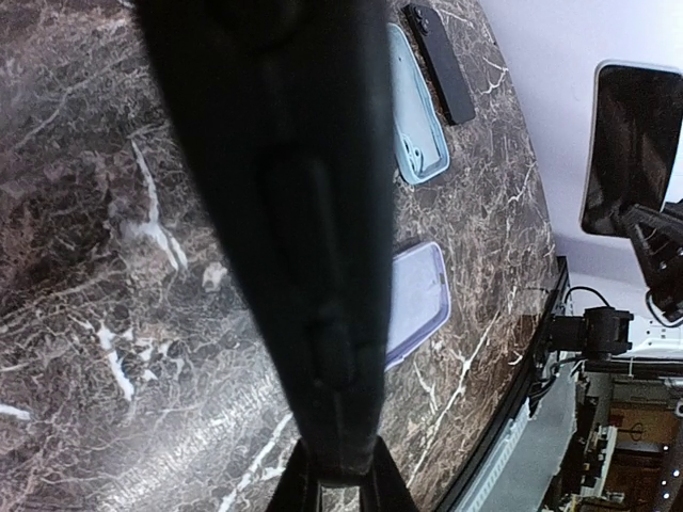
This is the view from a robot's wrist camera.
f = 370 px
Measured from the camera, the spot at pixel (78, 67) is 138 millimeters away.
Of the pair the spot at pixel (242, 200) and the spot at pixel (290, 476), the one farther out is the spot at pixel (290, 476).
The range from the camera to the spot at pixel (519, 377) is 476 millimeters.
